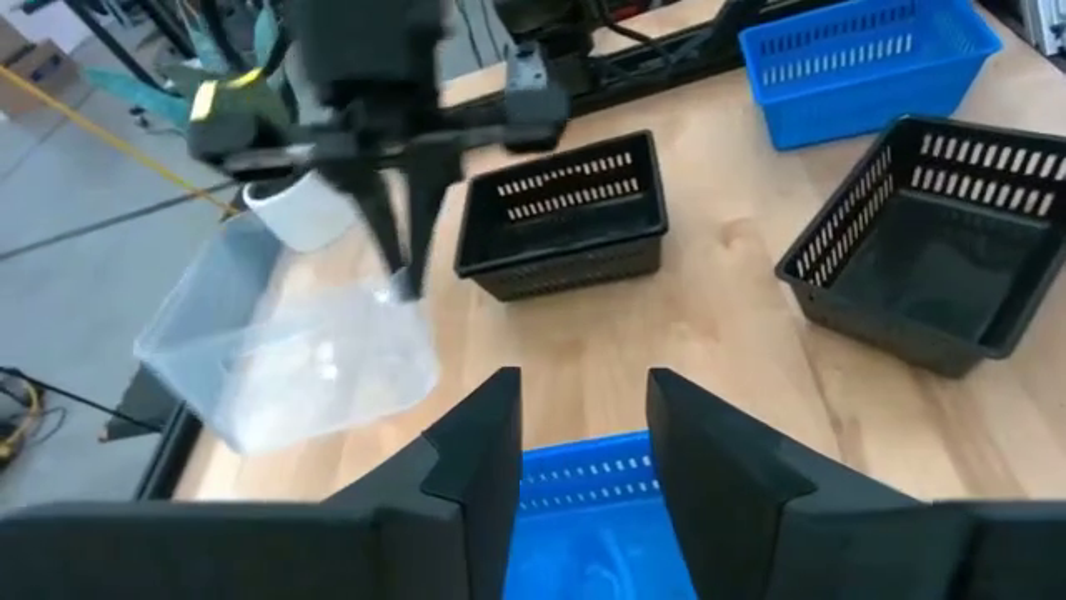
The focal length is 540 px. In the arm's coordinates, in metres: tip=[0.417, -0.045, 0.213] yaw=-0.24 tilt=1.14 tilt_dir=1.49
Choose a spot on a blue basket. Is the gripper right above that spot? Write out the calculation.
Blue basket: pixel (583, 507)
Going straight down, the gripper lands: below the image
Offset right in the image ≈ -0.053 m
Offset up in the image ≈ 0.069 m
Image right, in the arm's axes = (cos(yaw), sin(yaw)) = (cos(-0.24), sin(-0.24)) = (0.971, -0.238)
Image up, in the arm's axes = (-sin(yaw), cos(yaw)) = (0.238, 0.971)
Move = offset right * image right + offset up * image up = -0.053 * (0.971, -0.238) + 0.069 * (0.238, 0.971) = (-0.035, 0.080) m
Target = tip + move = (0.417, -0.045) + (-0.035, 0.080) = (0.382, 0.035) m
Length of the move = sqrt((-0.035)^2 + 0.080^2) = 0.087 m
Lined up (within 0.02 m)? 0.087 >= 0.02, so no
